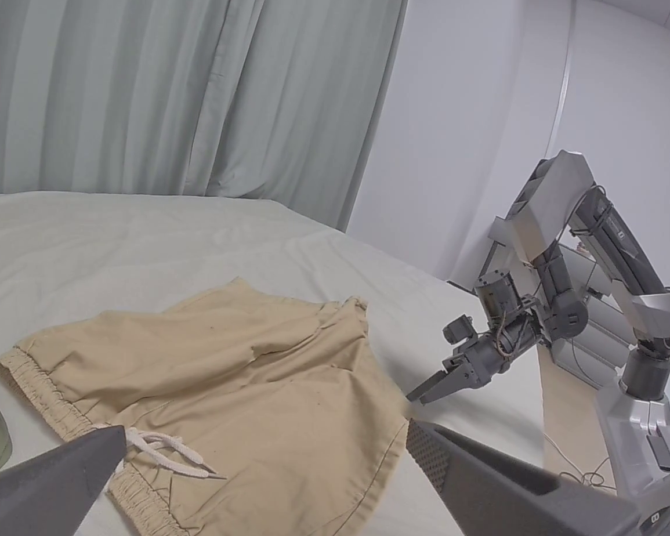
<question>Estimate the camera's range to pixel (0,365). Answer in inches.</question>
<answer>6.5 in</answer>
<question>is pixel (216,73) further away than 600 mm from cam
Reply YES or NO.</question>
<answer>YES</answer>
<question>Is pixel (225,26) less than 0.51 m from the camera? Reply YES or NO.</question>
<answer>NO</answer>
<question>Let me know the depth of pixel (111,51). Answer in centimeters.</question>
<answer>72.4 cm</answer>
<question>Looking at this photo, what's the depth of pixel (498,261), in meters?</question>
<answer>2.292 m</answer>
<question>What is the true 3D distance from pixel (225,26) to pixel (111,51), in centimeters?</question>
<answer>50.4 cm</answer>
